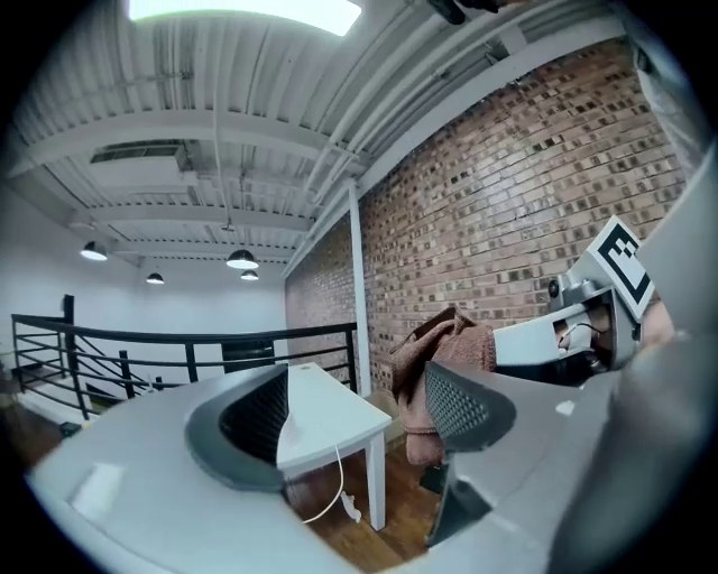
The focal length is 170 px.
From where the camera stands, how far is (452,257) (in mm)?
976

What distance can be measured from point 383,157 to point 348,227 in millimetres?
924

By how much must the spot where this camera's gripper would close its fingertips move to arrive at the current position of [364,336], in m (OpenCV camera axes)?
(0.049, 0.445, 1.407)

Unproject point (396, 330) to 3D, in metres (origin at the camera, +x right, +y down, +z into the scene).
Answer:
(0.326, 0.399, 1.378)

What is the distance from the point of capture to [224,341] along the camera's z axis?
109.6cm

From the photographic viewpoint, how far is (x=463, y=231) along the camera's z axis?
904mm

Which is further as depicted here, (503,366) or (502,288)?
(502,288)

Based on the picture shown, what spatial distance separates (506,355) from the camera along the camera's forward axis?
0.092 meters

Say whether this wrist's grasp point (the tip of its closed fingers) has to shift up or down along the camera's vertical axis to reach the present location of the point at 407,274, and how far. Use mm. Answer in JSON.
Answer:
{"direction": "up", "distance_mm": 122}

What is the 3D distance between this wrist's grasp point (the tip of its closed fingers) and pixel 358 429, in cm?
51.2

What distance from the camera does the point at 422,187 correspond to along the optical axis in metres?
1.148

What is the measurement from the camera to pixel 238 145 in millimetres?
1391

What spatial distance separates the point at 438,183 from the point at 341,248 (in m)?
1.482

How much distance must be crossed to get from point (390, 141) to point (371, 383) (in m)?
2.708

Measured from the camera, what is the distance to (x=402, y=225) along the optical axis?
133.7cm

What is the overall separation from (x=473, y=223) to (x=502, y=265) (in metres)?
0.292

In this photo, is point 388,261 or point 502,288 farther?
point 388,261

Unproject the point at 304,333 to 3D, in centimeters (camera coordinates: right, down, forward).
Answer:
(-47.8, 45.6, 145.0)

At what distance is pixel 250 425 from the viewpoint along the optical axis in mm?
64

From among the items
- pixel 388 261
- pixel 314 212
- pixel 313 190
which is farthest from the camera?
pixel 314 212

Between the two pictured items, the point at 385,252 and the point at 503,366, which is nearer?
the point at 503,366

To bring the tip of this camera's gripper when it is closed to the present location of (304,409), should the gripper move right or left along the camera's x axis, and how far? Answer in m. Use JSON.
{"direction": "left", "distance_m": 0.212}

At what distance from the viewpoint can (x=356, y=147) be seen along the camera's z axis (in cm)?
137.0

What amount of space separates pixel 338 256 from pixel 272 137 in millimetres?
1613

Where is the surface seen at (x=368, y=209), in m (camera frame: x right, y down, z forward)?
(0.115, -0.799, 1.742)

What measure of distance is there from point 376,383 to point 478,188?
1834 millimetres

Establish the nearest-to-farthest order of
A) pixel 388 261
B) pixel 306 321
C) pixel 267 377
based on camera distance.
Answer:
pixel 267 377
pixel 388 261
pixel 306 321
